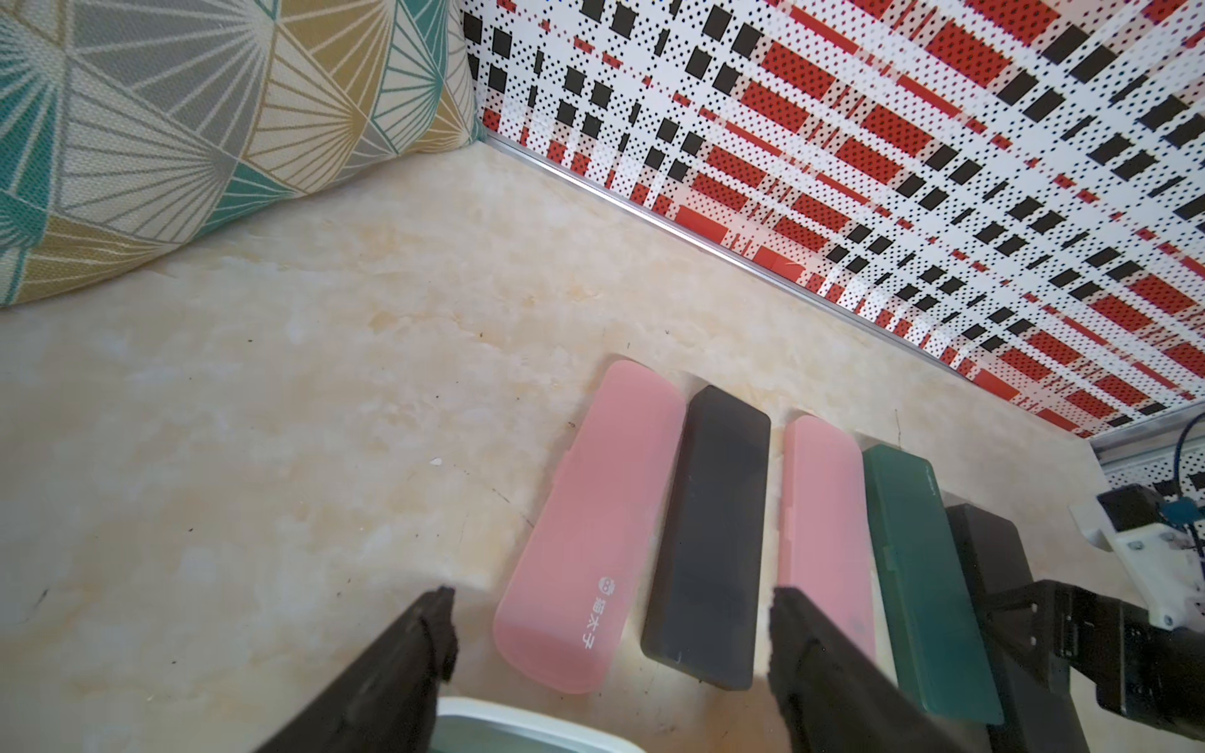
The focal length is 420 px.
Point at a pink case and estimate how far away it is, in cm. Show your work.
Location: (567, 600)
Endpoints: (544, 506), (649, 547)
Size in pixels = √((649 - 544)² + (547 - 506)²) = 113 px
Actual size ≈ 7.4 cm
Distance from the camera = focal length × actual size / size in pixels = 420 × 7.4 / 113 = 27.5 cm
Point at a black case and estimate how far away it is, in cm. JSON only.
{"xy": [700, 623], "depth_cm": 26.3}
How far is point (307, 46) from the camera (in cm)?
23.2
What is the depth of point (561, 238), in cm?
41.5
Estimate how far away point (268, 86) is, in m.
0.228
